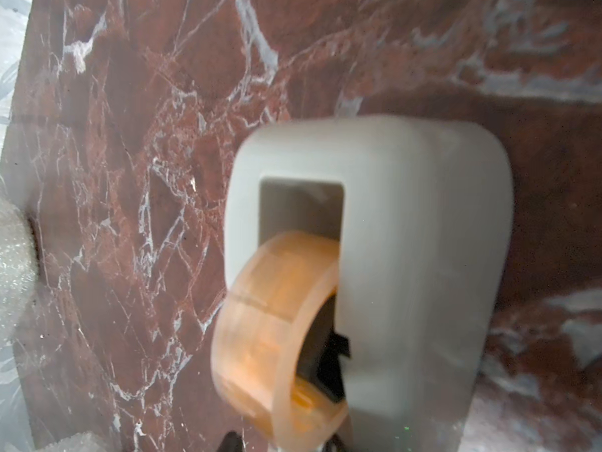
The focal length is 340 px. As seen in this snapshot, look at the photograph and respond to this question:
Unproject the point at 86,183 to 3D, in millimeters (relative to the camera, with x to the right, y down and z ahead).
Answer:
(-181, -32, 274)

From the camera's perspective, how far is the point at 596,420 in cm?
8.2

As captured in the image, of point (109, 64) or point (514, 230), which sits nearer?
point (514, 230)

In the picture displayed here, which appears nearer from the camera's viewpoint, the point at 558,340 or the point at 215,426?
the point at 558,340

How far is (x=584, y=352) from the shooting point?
83 millimetres

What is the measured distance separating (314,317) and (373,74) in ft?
0.257

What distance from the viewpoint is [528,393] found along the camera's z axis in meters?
0.090

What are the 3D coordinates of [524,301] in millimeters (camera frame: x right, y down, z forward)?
(57, 18, 89)

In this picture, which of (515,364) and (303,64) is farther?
(303,64)

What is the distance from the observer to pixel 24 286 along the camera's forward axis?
39.9cm

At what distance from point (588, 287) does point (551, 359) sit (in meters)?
0.019

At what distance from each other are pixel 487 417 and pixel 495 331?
0.024m

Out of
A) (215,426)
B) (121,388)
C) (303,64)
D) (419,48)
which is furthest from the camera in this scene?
(121,388)

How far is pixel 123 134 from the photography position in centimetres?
22.2

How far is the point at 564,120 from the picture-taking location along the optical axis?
83 mm

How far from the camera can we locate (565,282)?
0.276 feet

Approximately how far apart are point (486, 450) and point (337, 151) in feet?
0.309

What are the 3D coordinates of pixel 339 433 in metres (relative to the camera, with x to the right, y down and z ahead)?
(0.010, 0.050, 0.084)

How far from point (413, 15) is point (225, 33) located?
0.084 m

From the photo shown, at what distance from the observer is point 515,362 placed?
0.300 feet

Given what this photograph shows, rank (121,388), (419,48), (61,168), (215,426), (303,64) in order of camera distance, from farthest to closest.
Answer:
(61,168)
(121,388)
(215,426)
(303,64)
(419,48)

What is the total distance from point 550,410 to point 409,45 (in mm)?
99

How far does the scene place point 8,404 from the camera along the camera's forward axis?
654mm
